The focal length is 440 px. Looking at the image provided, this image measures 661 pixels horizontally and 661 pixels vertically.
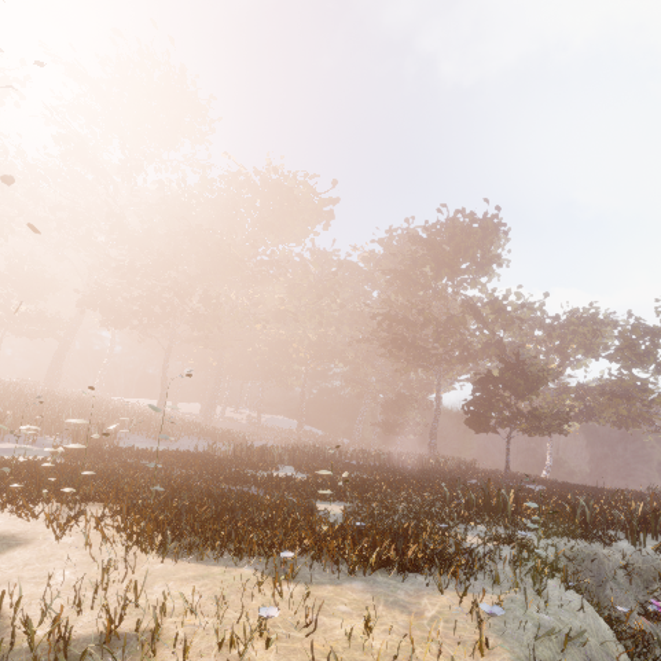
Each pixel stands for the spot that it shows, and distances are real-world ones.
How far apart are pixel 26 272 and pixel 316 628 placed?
52.2 m

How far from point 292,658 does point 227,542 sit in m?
3.02

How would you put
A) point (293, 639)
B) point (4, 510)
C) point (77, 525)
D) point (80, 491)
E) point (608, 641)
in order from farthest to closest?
1. point (80, 491)
2. point (4, 510)
3. point (77, 525)
4. point (608, 641)
5. point (293, 639)

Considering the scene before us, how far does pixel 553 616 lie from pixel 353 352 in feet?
195

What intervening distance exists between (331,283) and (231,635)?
52.4m

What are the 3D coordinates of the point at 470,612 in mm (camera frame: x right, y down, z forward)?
(1692, 3408, 5085)

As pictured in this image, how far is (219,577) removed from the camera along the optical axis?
5647 millimetres

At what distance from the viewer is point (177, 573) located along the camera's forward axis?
5703 millimetres

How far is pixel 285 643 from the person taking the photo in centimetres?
414

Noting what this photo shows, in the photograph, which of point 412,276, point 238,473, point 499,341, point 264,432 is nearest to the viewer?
point 238,473

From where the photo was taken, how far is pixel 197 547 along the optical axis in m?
6.47

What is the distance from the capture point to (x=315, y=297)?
55536 mm

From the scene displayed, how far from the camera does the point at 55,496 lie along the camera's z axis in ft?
27.8

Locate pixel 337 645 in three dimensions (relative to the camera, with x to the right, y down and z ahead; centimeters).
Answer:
(7, 313, 415)

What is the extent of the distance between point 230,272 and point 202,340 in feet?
29.9

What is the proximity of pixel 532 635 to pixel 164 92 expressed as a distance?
57.6 metres

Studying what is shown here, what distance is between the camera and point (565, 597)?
6.04 metres

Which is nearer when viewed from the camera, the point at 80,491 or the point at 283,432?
the point at 80,491

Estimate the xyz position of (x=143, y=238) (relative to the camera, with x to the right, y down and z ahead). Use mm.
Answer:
(-19496, -9446, 46621)

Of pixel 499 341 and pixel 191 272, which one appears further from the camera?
pixel 191 272

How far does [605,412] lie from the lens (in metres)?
41.8

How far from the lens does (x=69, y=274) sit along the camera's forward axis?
64060 millimetres
